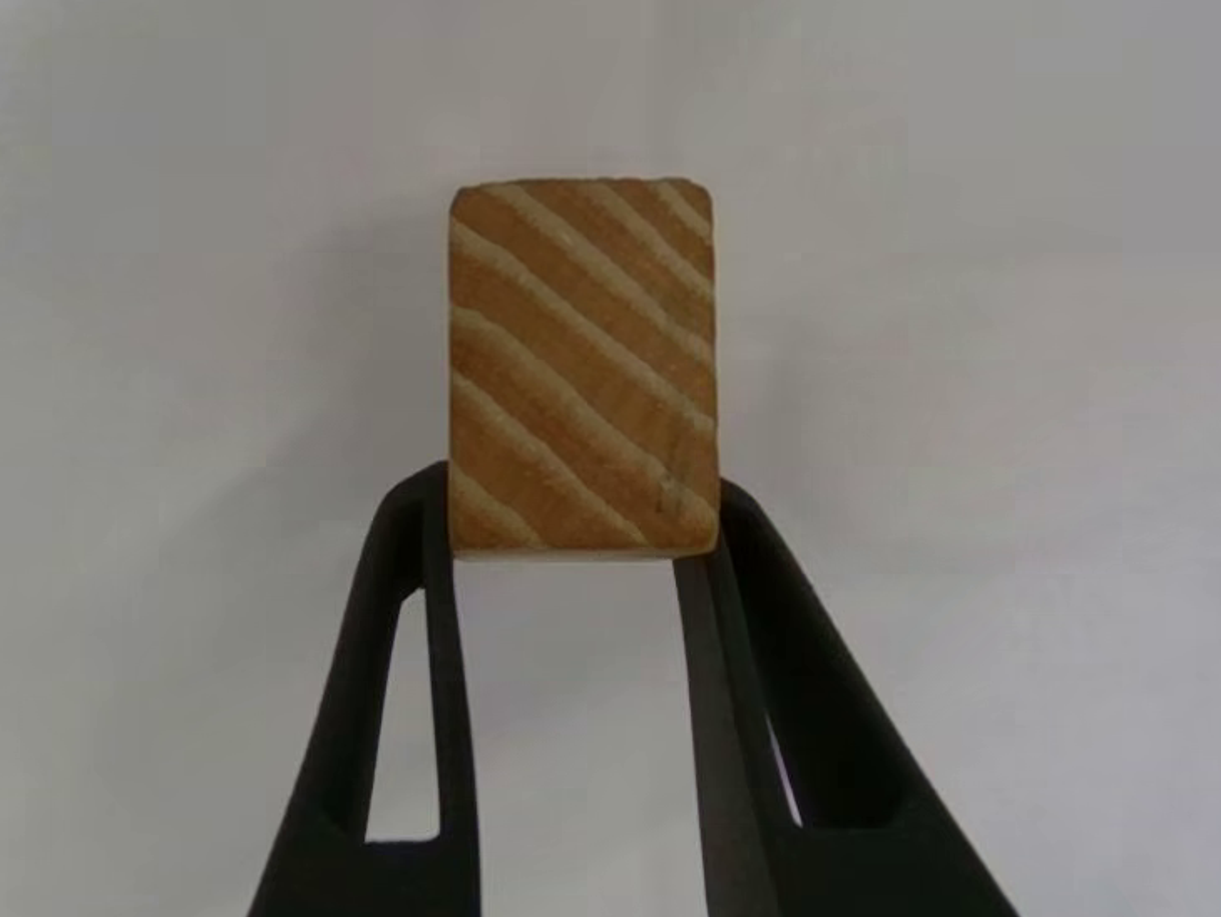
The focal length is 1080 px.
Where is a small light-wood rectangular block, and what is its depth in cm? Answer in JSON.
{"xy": [581, 251], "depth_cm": 9.6}
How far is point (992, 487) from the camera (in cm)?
17.2
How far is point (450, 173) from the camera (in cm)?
13.8
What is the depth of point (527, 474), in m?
0.098
